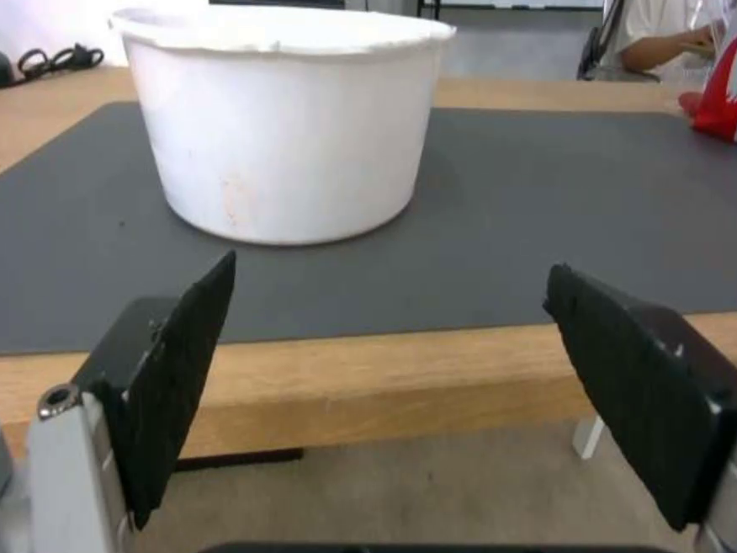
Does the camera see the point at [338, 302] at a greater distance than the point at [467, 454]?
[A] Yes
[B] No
[B]
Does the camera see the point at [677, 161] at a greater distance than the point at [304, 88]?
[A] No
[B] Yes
[B]
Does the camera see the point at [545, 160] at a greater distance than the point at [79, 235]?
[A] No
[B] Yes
[B]
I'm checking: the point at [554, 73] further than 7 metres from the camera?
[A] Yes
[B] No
[B]
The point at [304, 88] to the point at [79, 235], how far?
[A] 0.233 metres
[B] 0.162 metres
[B]
